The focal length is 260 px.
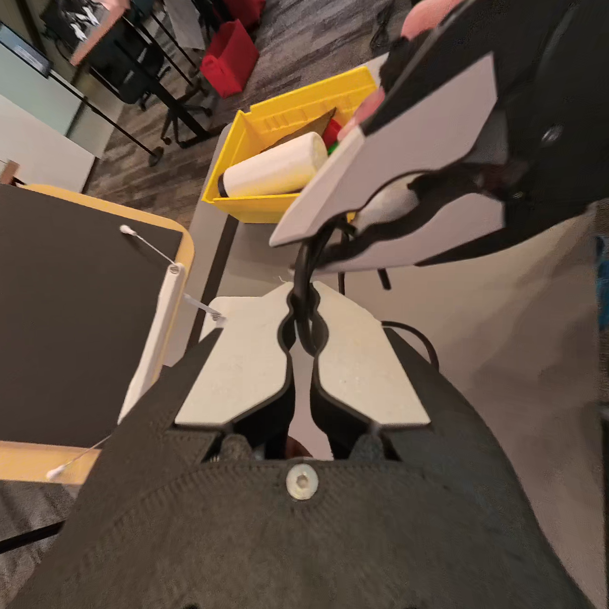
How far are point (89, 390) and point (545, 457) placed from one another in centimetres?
48.9

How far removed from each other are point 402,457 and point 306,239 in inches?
3.69

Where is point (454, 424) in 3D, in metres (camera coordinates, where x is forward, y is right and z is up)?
(0.062, 0.037, -0.029)

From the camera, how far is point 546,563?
0.04m

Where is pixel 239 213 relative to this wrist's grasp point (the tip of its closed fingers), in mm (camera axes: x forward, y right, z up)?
(383, -135, 177)

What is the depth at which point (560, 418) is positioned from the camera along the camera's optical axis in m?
0.25

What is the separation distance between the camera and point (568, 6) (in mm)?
69

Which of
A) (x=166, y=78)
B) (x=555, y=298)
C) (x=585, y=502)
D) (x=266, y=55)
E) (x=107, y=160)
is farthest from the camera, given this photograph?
(x=107, y=160)

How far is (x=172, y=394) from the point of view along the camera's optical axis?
0.07m

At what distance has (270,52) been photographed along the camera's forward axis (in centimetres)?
219.3

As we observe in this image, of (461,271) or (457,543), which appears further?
(461,271)

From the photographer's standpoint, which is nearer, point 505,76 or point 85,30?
point 505,76

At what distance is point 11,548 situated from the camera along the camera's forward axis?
1.17 m

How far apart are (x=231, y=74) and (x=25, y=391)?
8.891ft

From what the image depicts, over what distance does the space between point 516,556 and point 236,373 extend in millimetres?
67

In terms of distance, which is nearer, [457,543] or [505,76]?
[457,543]

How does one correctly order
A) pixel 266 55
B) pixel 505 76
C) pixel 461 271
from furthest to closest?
pixel 266 55, pixel 461 271, pixel 505 76

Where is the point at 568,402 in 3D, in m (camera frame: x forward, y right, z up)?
(0.248, 0.257, -0.095)

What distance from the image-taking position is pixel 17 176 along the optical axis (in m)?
3.17

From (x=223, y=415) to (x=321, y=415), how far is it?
1.04 inches

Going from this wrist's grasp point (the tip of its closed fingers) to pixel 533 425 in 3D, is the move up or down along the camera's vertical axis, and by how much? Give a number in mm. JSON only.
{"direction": "down", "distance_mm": 131}

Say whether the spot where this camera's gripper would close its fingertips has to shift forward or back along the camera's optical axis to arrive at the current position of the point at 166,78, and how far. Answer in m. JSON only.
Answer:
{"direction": "forward", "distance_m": 3.226}

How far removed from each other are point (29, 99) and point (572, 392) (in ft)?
20.71

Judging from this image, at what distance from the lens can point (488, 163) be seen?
0.352ft

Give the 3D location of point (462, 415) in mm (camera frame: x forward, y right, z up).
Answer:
(64, 40, -28)

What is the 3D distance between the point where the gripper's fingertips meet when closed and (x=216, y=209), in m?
0.60

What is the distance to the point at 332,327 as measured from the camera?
9.4cm
